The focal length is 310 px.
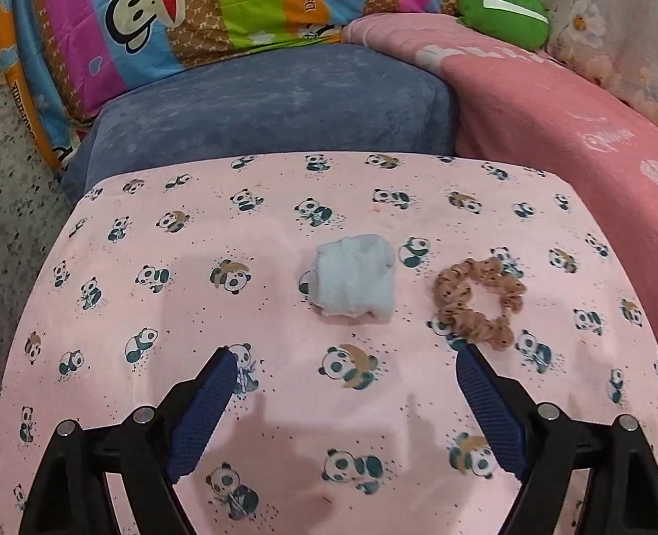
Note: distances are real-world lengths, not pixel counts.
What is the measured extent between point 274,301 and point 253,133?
30.1cm

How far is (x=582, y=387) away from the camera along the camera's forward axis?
0.165 meters

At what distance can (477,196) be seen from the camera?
0.287 m

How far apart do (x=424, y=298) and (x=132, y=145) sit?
443 mm

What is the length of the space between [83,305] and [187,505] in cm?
19.4

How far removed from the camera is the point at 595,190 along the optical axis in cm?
31.9

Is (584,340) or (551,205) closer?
(584,340)

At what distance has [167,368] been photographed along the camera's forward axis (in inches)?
7.44

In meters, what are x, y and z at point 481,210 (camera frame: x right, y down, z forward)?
(0.146, -0.055, 0.273)

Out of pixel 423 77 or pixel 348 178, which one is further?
pixel 423 77

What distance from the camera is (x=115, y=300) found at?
8.78 inches

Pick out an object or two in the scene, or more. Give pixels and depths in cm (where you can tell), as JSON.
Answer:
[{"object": "crumpled pale-blue wad", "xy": [353, 282], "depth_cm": 18.5}, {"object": "panda-print cloth", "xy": [124, 375], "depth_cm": 18.4}, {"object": "blue-grey cushion", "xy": [269, 103], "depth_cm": 44.1}, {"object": "striped cartoon-monkey pillow", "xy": [177, 6]}, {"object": "brown dotted scrunchie", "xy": [481, 304], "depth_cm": 21.2}]

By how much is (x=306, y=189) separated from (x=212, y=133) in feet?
0.698

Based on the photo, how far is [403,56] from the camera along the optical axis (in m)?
0.583

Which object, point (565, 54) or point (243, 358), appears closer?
point (243, 358)

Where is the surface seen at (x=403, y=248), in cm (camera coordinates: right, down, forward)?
(5.9, -1.5, 24.5)

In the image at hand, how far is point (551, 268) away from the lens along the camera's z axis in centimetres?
23.1

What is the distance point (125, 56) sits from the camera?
0.454 m
